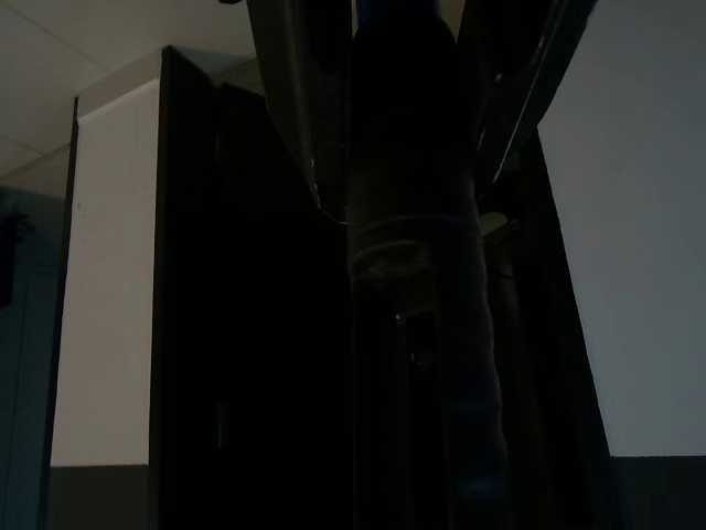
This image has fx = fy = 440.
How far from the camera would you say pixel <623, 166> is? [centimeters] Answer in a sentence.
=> From the look of it, pixel <623, 166> is 45.4 cm from the camera.
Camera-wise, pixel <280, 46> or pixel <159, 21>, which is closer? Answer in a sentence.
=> Comparing pixel <280, 46> with pixel <159, 21>, the nearer to the camera is pixel <280, 46>.
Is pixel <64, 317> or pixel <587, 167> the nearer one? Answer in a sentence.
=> In the comparison between pixel <64, 317> and pixel <587, 167>, the closer to the camera is pixel <587, 167>.
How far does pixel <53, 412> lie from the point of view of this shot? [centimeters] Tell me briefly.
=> The range from the camera to pixel <53, 412> is 77.5 cm.
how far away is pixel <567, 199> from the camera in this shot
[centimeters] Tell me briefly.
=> The distance between the lens and pixel <567, 199> is 47.3 cm.
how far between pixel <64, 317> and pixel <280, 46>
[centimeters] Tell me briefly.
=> The estimated distance from pixel <280, 46> to pixel <64, 317> is 92.9 cm.
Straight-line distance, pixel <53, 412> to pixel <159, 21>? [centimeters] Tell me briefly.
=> distance from pixel <53, 412> to pixel <159, 21> is roughly 74.5 cm
